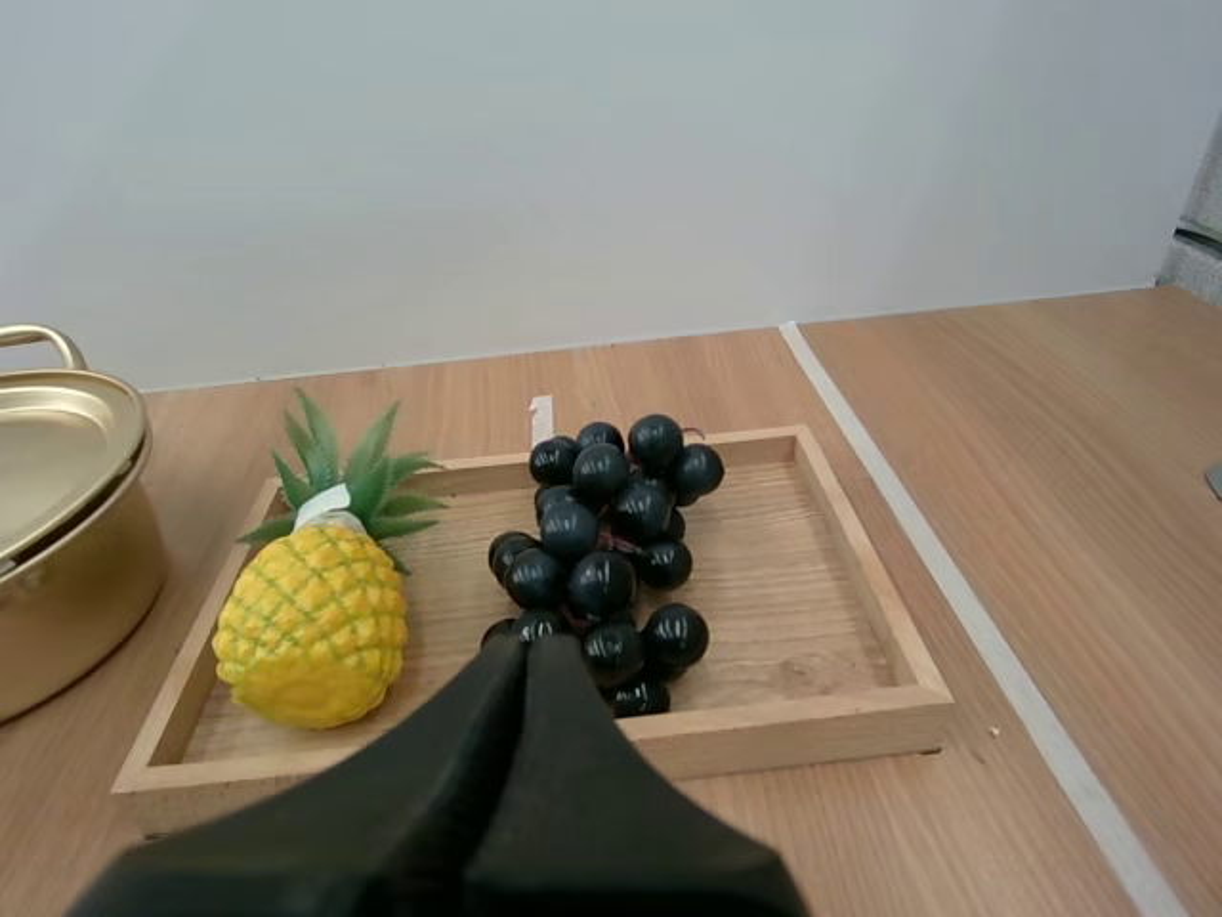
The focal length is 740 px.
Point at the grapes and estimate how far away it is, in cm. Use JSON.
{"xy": [608, 554], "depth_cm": 24.1}
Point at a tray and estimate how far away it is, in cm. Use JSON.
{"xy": [860, 717], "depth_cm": 22.7}
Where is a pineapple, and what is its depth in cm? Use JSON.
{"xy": [316, 616], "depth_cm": 22.7}
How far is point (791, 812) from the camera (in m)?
0.227
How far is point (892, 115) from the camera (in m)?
0.423
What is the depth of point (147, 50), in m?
0.368
